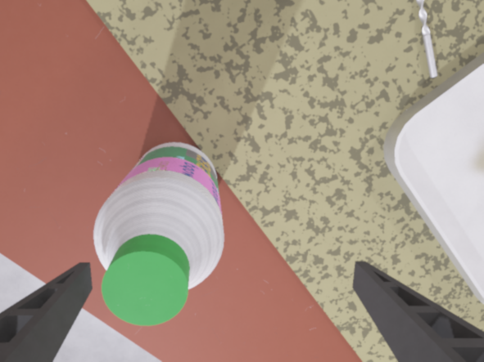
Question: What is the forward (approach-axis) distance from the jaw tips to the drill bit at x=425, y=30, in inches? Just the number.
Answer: 4.0

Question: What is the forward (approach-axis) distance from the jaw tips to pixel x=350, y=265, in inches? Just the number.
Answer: 4.3

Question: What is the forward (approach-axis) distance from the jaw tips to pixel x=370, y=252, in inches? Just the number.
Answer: 4.3

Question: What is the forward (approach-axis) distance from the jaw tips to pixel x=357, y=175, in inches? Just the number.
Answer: 4.2

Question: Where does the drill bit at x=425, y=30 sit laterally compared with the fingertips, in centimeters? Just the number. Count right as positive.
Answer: 13.4

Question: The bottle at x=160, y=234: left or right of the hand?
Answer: left

